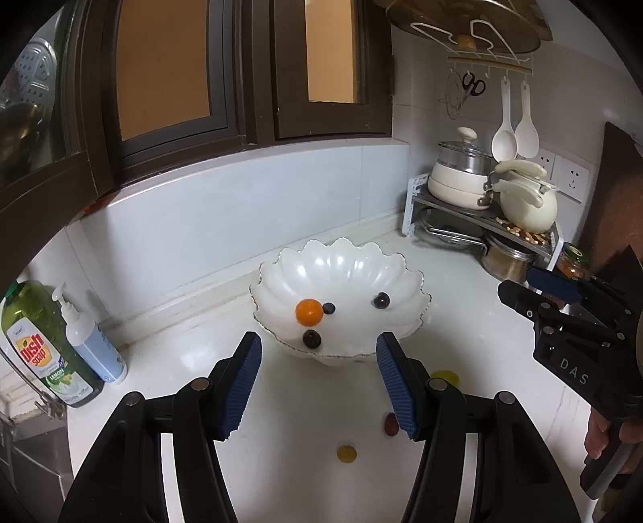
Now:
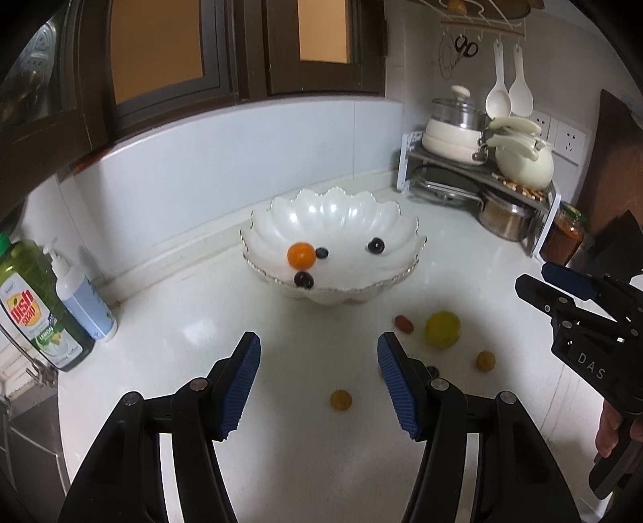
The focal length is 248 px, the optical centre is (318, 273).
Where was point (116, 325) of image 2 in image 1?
[126, 369]
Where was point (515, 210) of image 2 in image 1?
[517, 255]
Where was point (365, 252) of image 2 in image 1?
[371, 307]
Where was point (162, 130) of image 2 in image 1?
[169, 178]
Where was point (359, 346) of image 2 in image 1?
[364, 403]
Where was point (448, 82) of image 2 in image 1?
[455, 122]
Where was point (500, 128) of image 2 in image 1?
[506, 171]
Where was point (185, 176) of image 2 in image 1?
[194, 227]
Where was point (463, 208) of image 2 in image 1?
[467, 251]
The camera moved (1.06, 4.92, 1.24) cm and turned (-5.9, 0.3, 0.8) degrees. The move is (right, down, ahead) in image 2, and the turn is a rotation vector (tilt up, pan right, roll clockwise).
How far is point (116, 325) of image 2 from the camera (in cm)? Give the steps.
Match in image 1: (126, 369)
Lens distortion: too large to triangulate
Depth by eye ≈ 30.7 cm
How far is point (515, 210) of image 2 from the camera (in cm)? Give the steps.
Match in image 1: (517, 255)
Lens distortion: too large to triangulate
Depth by eye ≈ 40.0 cm
